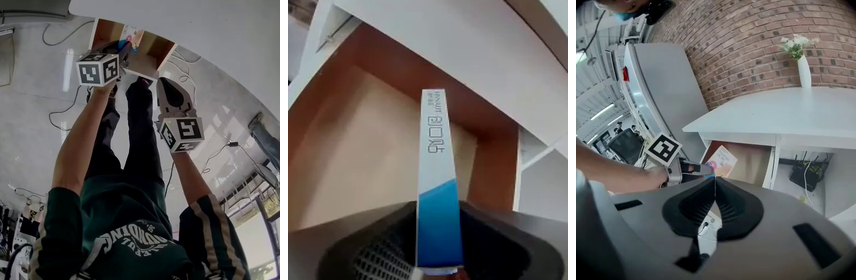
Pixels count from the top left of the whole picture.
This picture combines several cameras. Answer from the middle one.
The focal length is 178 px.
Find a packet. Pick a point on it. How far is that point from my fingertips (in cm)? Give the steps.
Where the fingertips would meet: pixel (449, 198), depth ≈ 11.0 cm
Packet: pixel (438, 168), depth ≈ 10.6 cm
Forward = object depth - fingertip depth = 10.6 - 11.0 = -0.4 cm
Right of the fingertips ≈ -0.8 cm
Down from the fingertips ≈ -2.2 cm
Distance = sqrt(forward^2 + right^2 + down^2) = sqrt((-0.4)^2 + (-0.8)^2 + (-2.2)^2) = 2.4 cm
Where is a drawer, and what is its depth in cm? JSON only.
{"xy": [336, 157], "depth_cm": 20.4}
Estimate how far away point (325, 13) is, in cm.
11.6
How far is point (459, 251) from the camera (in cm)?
7.9
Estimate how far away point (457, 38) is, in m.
0.130
